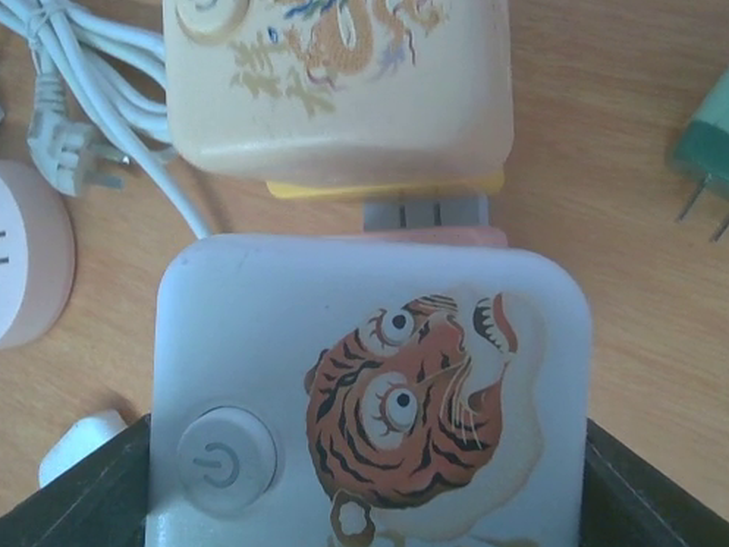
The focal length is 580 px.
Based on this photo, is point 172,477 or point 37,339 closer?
point 172,477

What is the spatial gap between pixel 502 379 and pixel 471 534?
0.02 meters

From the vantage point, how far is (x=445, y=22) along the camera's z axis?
8.2cm

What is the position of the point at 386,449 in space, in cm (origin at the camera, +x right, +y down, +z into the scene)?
(0.3, 2.2, 7.4)

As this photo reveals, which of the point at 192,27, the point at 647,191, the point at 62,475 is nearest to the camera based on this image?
the point at 62,475

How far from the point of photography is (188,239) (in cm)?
27.0

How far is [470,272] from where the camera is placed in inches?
2.94

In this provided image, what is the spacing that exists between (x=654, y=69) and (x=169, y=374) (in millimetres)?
197

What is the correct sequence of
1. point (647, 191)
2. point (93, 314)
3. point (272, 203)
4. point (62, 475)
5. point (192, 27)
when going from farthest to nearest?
point (93, 314) > point (272, 203) > point (647, 191) > point (192, 27) > point (62, 475)

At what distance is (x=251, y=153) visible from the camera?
95 millimetres

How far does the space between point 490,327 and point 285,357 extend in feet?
0.09

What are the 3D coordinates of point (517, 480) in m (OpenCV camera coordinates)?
(0.019, 0.026, 0.075)

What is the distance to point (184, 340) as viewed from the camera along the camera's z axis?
0.252ft

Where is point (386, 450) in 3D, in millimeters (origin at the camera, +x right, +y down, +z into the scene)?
(3, 22, 74)

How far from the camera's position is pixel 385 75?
86 millimetres

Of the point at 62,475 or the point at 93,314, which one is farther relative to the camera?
the point at 93,314

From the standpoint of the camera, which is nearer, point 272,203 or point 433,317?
point 433,317

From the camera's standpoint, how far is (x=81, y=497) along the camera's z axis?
0.07 m

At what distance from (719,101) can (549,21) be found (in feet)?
0.23

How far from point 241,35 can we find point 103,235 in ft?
0.74

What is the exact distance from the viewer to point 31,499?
66mm

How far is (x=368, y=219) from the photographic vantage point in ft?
0.68

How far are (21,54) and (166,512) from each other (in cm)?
30.8
